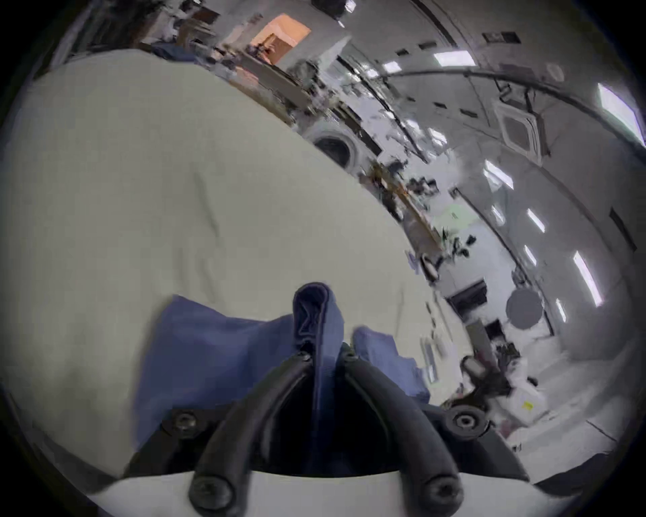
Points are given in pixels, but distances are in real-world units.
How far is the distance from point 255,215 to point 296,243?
0.088 m

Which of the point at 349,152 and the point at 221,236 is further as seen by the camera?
the point at 349,152

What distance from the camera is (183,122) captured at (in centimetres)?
24.8

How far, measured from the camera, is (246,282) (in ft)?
0.736

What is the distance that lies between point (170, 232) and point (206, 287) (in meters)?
0.077

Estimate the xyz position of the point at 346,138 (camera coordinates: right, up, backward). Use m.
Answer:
(0.181, 0.954, -1.325)

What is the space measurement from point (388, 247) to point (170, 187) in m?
0.809

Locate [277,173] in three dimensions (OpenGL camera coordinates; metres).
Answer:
(-0.111, 0.208, -0.426)

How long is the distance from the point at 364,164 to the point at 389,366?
158.4 cm

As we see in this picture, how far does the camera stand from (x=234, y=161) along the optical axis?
0.321 metres

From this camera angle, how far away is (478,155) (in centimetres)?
480.9

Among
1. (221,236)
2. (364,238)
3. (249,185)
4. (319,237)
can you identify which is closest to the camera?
(221,236)

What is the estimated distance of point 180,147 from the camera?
0.738ft

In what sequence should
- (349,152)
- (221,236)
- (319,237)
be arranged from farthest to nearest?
(349,152) → (319,237) → (221,236)

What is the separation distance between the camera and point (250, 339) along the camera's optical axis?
186 mm

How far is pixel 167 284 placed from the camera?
14.7cm

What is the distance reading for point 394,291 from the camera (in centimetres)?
59.9

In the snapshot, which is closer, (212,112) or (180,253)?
(180,253)

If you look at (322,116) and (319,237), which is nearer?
(319,237)

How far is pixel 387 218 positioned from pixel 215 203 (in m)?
1.179

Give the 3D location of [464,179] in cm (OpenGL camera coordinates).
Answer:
(543.5, 305.7, -569.5)

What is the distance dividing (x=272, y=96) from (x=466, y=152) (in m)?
6.888

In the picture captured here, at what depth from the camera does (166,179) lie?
18.7 cm
